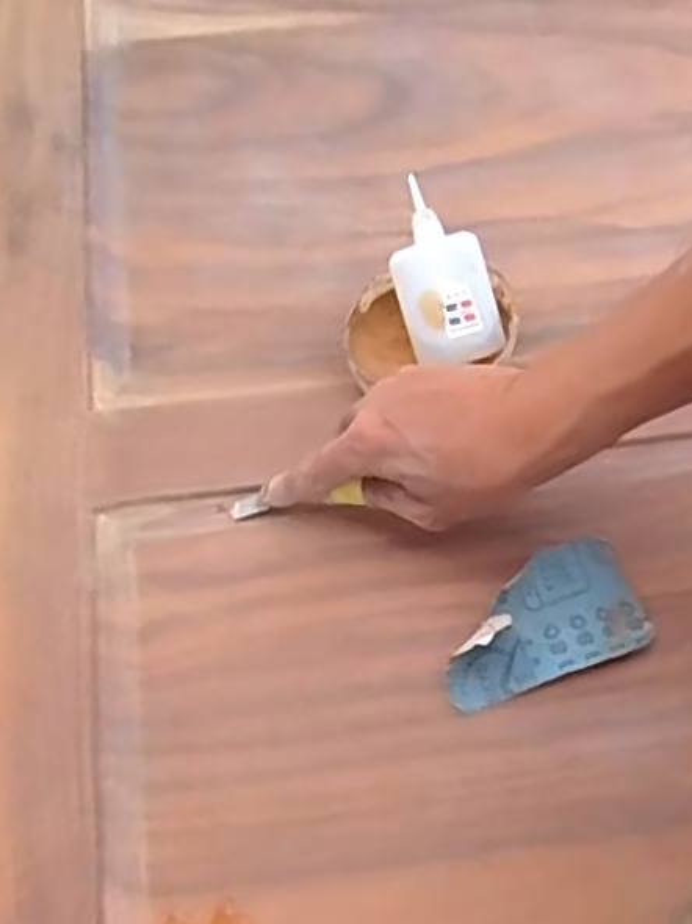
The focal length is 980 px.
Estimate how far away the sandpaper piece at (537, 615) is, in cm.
52.2
